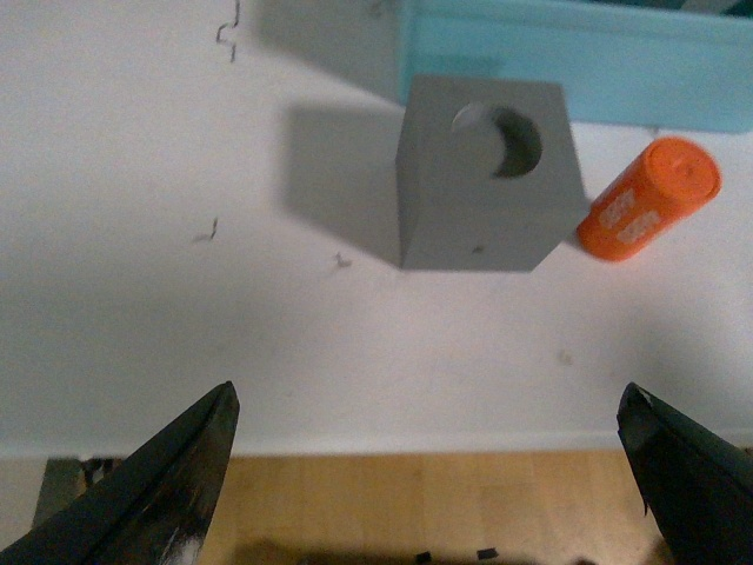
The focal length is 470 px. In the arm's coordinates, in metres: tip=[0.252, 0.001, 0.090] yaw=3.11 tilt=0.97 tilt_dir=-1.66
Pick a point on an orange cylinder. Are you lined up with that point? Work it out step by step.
Orange cylinder: at (673, 177)
Where the gripper would land if lowered vertically: (329, 498)
Gap right in the picture ≈ 0.166 m
Gap up in the picture ≈ 0.147 m
Picture right, in the arm's axes = (cos(yaw), sin(yaw)) = (cos(3.11), sin(3.11)) = (-1.000, 0.032)
Picture up, in the arm's axes = (-sin(yaw), cos(yaw)) = (-0.032, -1.000)
Move = gap right × picture right + gap up × picture up = 0.166 × (-1.000, 0.032) + 0.147 × (-0.032, -1.000) = (-0.171, -0.142) m
Target = tip + move = (0.252, 0.001) + (-0.171, -0.142) = (0.081, -0.141) m
Distance to move = √((-0.171)² + (-0.142)²) = 0.222 m
Lined up (within 0.02 m)? 0.222 ≥ 0.02, so no
